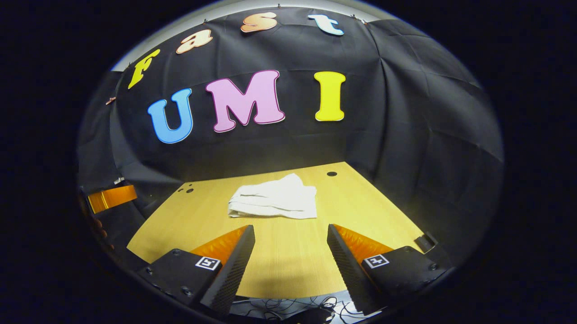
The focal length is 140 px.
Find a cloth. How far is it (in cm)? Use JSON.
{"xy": [281, 197], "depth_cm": 56.9}
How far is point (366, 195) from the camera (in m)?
0.546
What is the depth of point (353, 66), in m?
0.557
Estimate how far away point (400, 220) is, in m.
0.362
